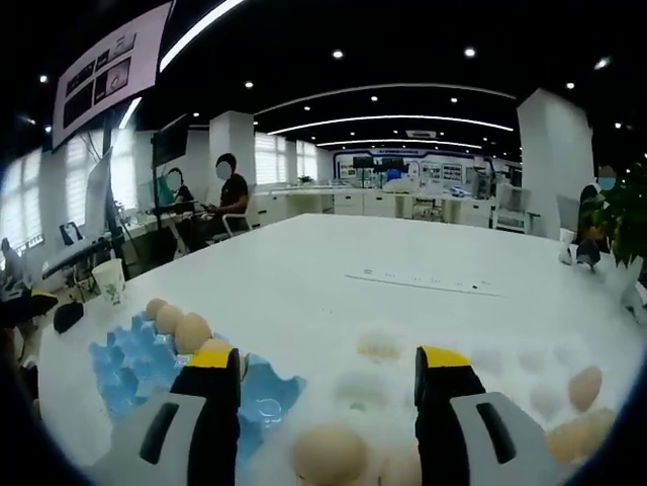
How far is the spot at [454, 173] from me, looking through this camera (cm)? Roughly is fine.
507
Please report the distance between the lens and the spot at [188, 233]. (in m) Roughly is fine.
1.79
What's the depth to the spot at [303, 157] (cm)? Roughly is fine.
591
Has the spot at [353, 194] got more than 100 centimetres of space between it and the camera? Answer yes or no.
yes
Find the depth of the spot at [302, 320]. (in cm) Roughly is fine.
26
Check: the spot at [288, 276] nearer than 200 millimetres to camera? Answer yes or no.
no
